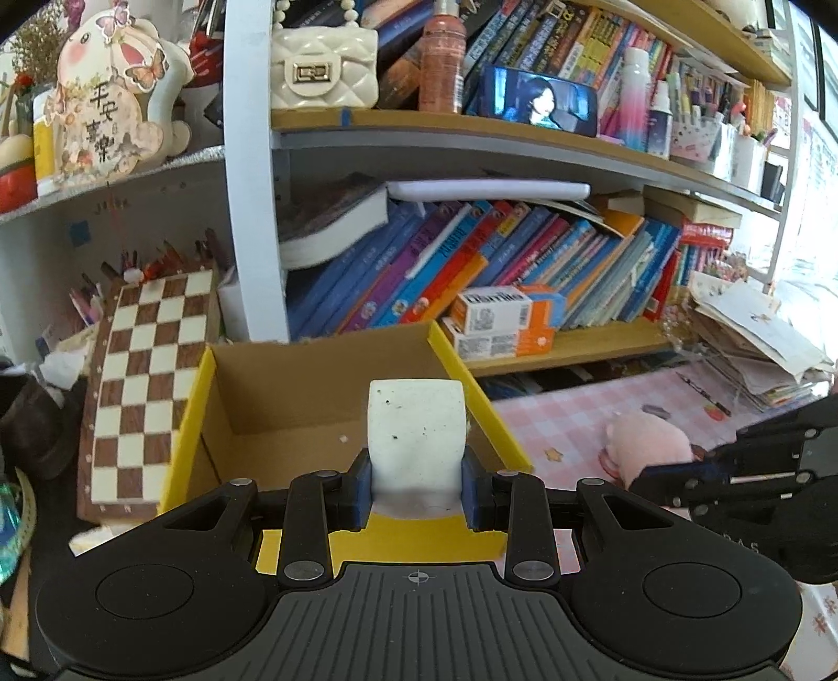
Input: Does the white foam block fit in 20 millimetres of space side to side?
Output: No
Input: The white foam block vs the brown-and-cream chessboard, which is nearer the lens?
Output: white foam block
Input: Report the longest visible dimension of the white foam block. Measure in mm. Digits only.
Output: 55
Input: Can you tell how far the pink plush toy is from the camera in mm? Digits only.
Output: 331
